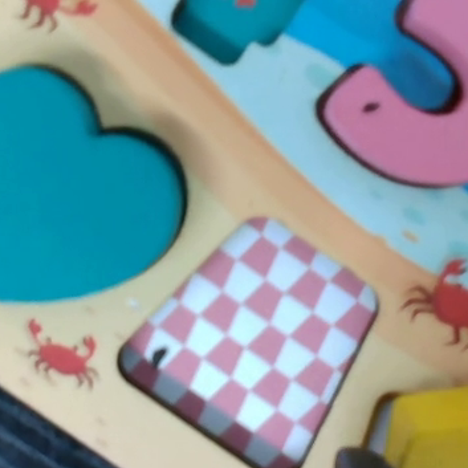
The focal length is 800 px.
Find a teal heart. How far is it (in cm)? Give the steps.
Location: (66, 206)
Edges: (48, 70), (83, 294)
Span in pixels = sqrt((83 - 48)^2 + (294 - 70)^2) = 227 px
Physical span: about 3.2 cm
Depth = focal length * physical span / span in pixels = 800 * 3.2 / 227 = 11.3 cm
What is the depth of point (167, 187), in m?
0.12
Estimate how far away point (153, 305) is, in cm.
12.5
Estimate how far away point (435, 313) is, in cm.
12.3
